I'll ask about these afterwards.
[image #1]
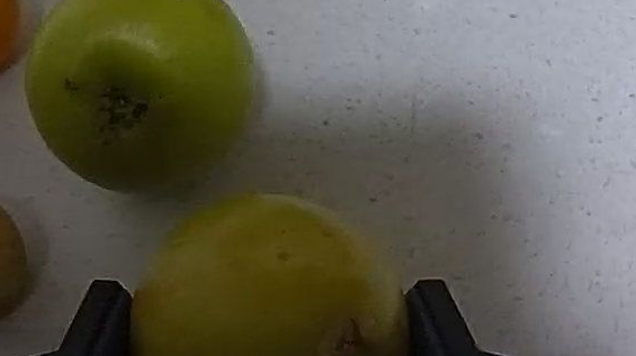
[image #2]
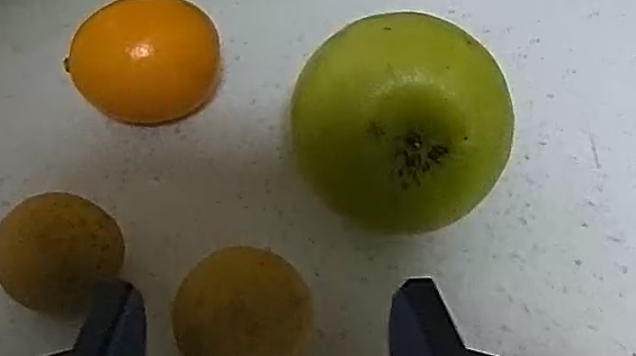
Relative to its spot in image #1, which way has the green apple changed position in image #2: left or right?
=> Right.
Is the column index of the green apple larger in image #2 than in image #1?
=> Yes.
